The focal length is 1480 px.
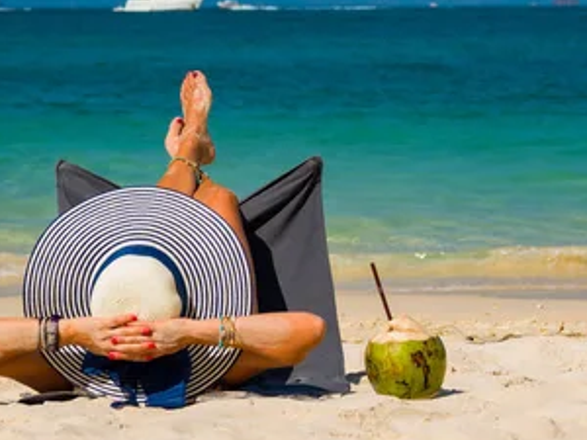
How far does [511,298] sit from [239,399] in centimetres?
399

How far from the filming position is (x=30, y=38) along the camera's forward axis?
63.9 metres

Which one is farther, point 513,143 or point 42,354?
point 513,143

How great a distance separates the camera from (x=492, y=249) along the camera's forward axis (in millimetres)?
10502

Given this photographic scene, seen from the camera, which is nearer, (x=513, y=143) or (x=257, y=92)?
(x=513, y=143)

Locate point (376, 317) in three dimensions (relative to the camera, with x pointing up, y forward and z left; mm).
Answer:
(-521, 7950, -444)

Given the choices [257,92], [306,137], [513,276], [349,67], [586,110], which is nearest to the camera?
[513,276]

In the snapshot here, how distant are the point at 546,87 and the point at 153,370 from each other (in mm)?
27671

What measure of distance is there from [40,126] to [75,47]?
3204cm

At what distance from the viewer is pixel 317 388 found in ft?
17.3

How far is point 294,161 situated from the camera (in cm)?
1711

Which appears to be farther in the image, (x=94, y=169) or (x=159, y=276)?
(x=94, y=169)

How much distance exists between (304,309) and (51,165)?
11264 mm

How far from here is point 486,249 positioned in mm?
10525

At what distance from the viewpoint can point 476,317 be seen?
25.7ft

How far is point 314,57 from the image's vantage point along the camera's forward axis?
46.6m

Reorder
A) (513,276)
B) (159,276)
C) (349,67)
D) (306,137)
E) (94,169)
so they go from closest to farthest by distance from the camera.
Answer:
(159,276), (513,276), (94,169), (306,137), (349,67)

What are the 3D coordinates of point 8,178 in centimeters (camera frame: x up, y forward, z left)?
(41, 1483, 286)

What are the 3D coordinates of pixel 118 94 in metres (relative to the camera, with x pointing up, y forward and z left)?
(2.53, 29.81, 3.54)

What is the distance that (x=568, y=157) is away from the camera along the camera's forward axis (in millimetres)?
17357

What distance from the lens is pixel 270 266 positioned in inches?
214

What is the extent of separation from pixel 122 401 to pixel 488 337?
8.41 ft

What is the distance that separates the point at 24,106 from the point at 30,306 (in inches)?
866
